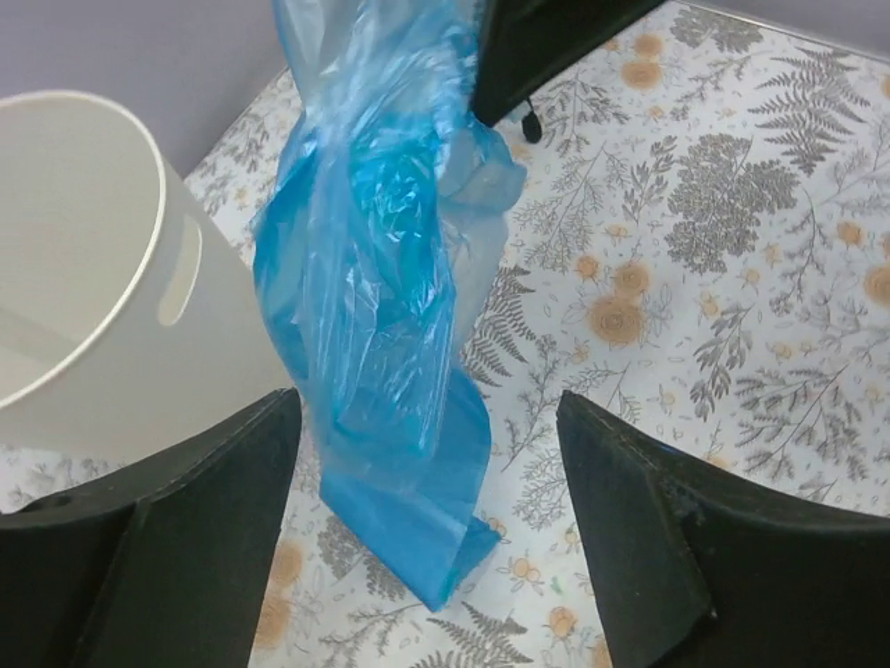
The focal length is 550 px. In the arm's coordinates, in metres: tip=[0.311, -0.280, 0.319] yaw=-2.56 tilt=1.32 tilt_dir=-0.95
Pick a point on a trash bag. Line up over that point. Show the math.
Trash bag: pixel (381, 228)
Spot straight below the gripper: (482, 525)
Error right in the image ≈ -0.020 m
Error up in the image ≈ 0.069 m
Image right, in the arm's axes = (cos(yaw), sin(yaw)) = (cos(-2.56), sin(-2.56)) = (-0.836, -0.549)
Image up, in the arm's axes = (-sin(yaw), cos(yaw)) = (0.549, -0.836)
Move = error right · image right + error up · image up = -0.020 · (-0.836, -0.549) + 0.069 · (0.549, -0.836) = (0.055, -0.047) m
New position = tip + move = (0.311, -0.280) + (0.055, -0.047) = (0.366, -0.327) m
Distance to move = √(0.055² + (-0.047)²) = 0.072 m
Lined up to begin with (within 0.02 m)? 0.072 ≥ 0.02, so no
